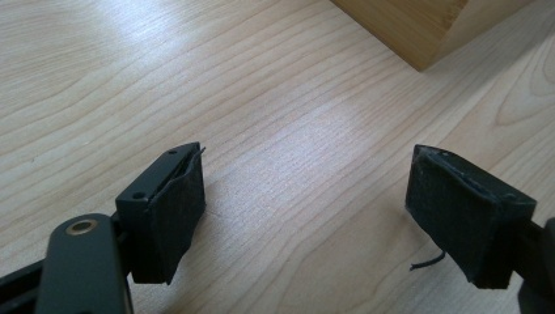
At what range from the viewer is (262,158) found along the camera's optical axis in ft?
0.375

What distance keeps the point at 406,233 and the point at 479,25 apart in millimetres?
115

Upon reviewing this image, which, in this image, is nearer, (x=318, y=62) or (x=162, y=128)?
(x=162, y=128)

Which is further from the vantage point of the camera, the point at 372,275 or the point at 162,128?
the point at 162,128

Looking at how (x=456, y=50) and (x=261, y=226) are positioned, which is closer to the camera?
(x=261, y=226)

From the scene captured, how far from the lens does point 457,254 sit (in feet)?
0.236

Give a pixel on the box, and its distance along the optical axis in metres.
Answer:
[419, 25], 0.128 metres

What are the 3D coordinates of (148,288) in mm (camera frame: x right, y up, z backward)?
(-41, -42, -90)

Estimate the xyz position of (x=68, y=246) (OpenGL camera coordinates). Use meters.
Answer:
(-0.041, -0.018, -0.055)

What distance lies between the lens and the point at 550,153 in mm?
122

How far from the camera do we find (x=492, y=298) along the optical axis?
0.092m

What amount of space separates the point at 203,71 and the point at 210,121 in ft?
0.093

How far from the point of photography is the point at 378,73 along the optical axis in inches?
5.45

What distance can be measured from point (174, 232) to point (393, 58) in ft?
0.430

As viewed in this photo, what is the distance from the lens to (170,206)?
0.225 feet

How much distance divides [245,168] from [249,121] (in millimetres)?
22

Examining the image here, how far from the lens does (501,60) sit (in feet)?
0.482

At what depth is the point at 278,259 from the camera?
0.319ft
